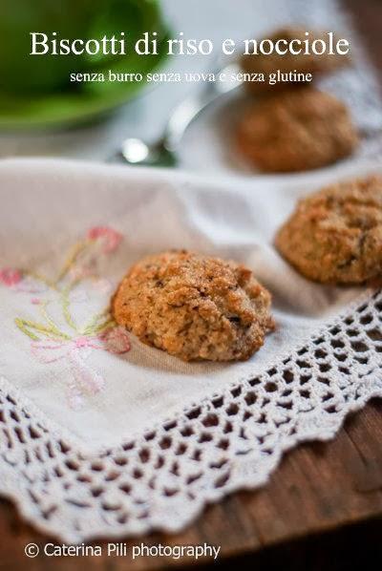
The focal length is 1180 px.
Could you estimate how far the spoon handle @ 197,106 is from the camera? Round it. Its depth is about 20 in.
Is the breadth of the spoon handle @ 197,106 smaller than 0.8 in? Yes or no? Yes.
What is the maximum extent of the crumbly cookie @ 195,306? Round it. About 2 in.
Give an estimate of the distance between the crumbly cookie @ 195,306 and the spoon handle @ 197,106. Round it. The distance is about 6 in.
